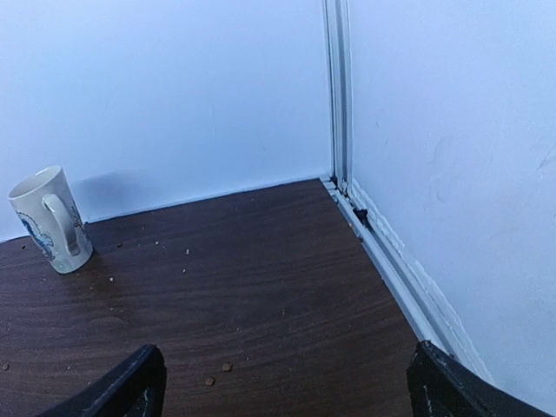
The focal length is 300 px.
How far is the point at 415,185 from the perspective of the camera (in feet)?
1.051

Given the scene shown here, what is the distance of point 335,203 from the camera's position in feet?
1.423

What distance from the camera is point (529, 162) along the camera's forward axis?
156 millimetres

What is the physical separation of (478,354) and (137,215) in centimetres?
52.0

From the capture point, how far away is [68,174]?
436 millimetres

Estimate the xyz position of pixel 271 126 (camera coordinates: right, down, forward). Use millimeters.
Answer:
(-18, -132, 477)

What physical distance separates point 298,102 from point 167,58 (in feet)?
0.732

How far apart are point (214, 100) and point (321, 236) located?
26.7 cm

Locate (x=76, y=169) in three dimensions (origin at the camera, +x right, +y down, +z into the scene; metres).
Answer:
(-0.369, -0.065, 0.437)

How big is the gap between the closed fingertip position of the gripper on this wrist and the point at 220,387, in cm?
16.8

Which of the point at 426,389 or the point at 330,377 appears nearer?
the point at 426,389

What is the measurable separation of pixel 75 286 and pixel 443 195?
0.468 m

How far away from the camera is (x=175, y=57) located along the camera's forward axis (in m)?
0.391

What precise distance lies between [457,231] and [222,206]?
1.098 ft

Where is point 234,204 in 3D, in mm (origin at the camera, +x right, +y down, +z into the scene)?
(-76, -3, 460)

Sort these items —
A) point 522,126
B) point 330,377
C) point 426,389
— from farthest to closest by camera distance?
point 330,377
point 522,126
point 426,389

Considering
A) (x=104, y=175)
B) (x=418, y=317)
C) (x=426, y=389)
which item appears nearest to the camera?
(x=426, y=389)

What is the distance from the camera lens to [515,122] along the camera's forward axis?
0.161m

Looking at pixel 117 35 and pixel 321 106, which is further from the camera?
pixel 321 106

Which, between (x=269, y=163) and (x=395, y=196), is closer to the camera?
(x=395, y=196)

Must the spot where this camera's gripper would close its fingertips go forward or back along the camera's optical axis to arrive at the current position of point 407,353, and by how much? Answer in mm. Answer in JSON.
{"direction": "forward", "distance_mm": 131}

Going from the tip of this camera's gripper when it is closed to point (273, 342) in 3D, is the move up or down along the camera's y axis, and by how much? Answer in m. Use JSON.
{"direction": "down", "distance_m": 0.071}

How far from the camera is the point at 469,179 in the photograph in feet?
0.743

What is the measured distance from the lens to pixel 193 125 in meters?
0.450

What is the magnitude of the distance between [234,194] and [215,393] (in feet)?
1.076

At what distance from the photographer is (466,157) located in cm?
22.6

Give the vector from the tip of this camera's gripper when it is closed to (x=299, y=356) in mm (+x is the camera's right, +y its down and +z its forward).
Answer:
(13, 78, 144)
